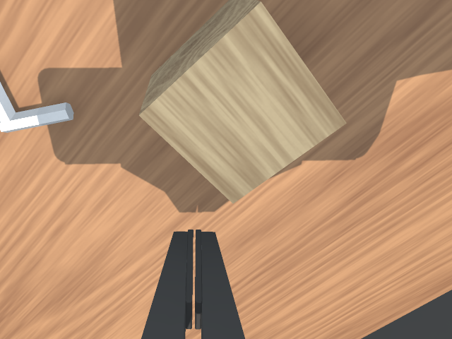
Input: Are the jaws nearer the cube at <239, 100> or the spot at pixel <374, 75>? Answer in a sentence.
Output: Closest is the cube at <239, 100>.
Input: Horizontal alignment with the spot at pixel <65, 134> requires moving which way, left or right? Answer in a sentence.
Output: It's left for the spot at pixel <65, 134>.
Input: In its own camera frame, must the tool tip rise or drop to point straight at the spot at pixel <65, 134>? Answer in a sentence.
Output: Nudge it up.
